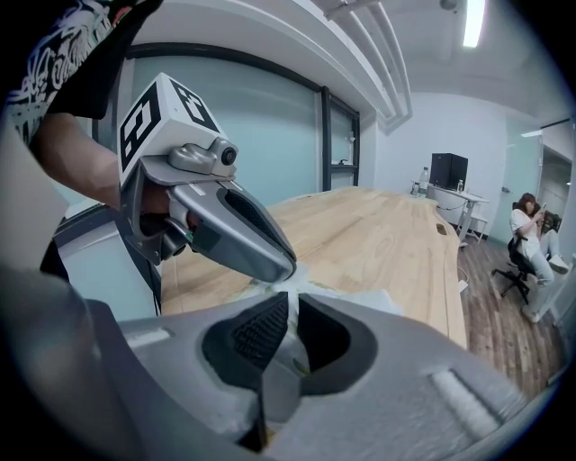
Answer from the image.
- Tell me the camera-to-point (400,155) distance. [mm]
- 2051 mm
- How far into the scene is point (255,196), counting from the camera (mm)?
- 1022 mm
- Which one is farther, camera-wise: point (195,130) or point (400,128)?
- point (400,128)
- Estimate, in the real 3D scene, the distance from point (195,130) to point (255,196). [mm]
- 984 mm
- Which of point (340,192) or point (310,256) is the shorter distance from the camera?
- point (310,256)
